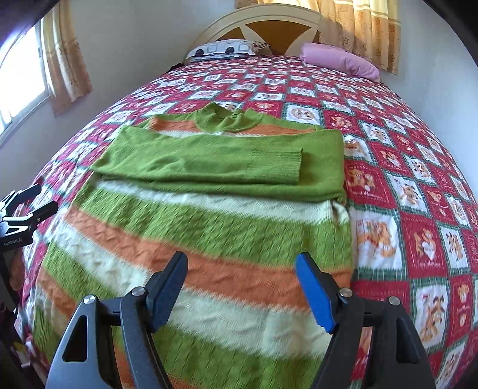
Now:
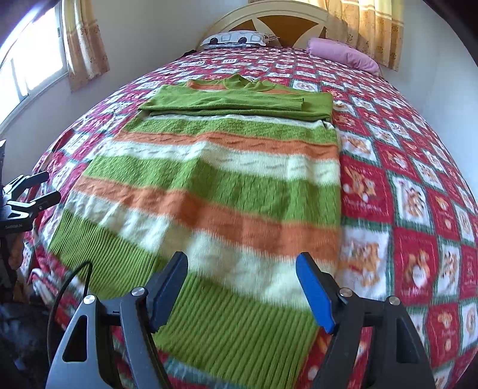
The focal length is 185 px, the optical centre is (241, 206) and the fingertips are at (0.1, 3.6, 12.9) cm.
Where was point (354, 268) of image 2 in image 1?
out of view
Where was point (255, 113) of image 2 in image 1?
[226, 191]
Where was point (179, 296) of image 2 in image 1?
out of view
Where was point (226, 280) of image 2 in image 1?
out of view
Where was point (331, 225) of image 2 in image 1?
out of view
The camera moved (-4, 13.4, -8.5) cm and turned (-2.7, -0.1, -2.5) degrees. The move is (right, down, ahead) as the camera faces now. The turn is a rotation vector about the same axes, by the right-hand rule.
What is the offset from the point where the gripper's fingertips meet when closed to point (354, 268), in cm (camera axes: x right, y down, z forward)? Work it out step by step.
Match in image 1: out of view, so can't triangulate
Estimated depth ≈ 14.5 cm
Right of the camera ≈ 10.9 cm
Down from the camera ≈ 5.9 cm
Offset = (right, down, depth) - fingertips = (10.9, 5.9, 14.5) - (0.1, 3.6, 12.9) = (10.8, 2.3, 1.6) cm
Is that point where the fingertips would close? no
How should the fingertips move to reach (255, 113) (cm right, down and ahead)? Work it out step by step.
Match in image 1: (226, 191)
Lens distortion: too large to triangulate
Estimated depth ≈ 29.0 cm
Right of the camera ≈ 2.4 cm
Down from the camera ≈ -16.2 cm
Offset = (right, down, depth) - fingertips = (2.4, -16.2, 29.0) - (0.1, 3.6, 12.9) = (2.3, -19.8, 16.1) cm
Is that point where the fingertips would close? no
